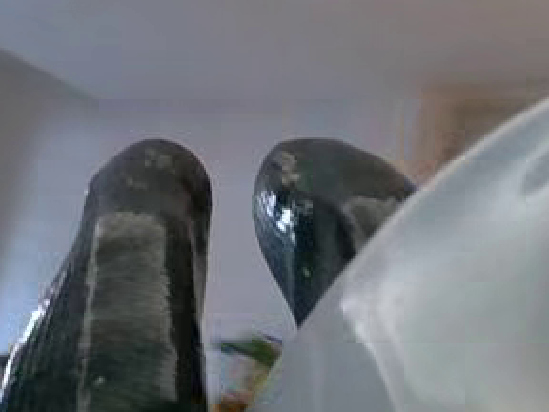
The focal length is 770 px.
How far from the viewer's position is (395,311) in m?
0.089

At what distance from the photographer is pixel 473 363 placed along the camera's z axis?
0.079 m

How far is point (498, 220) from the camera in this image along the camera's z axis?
0.290 ft

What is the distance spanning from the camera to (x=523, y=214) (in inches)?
3.43

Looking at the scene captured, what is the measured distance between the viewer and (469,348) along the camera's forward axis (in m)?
0.080
